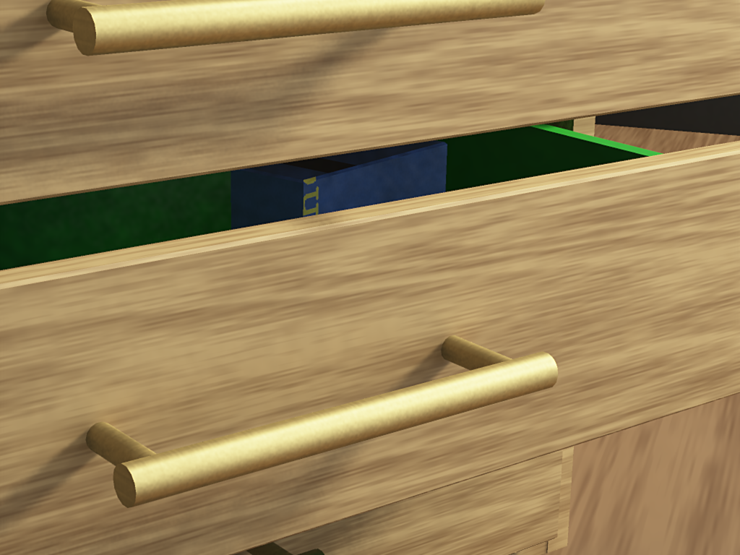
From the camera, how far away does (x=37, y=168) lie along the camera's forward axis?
40.1cm

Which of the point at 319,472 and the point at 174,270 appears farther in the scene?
the point at 319,472

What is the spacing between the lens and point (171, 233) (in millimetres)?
663

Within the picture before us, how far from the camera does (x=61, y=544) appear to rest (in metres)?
0.417

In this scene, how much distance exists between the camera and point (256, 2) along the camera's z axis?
38.9 cm

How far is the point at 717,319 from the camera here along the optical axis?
0.565 meters

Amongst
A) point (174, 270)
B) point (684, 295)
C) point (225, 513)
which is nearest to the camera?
point (174, 270)

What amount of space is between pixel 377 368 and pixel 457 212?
51mm

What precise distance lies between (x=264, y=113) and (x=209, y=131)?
0.018 metres

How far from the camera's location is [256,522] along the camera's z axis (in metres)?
0.456

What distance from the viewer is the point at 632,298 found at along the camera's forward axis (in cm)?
53.4

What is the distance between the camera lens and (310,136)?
0.451 m

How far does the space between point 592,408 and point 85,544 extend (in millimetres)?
188

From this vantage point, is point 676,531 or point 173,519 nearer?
point 173,519

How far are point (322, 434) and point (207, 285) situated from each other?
0.164ft

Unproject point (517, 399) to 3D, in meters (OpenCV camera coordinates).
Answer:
(0.046, 0.039, 0.511)

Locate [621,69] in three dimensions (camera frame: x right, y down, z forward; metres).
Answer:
(0.081, -0.067, 0.523)

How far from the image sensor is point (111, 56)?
0.406 meters

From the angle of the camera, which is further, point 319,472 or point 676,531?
point 676,531

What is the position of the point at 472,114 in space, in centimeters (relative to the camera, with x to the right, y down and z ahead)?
(3.1, -4.9, 48.7)

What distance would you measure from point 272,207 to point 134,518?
0.400ft

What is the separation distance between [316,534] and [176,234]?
138 mm

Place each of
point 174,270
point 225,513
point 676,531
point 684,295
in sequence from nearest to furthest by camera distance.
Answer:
1. point 174,270
2. point 225,513
3. point 684,295
4. point 676,531
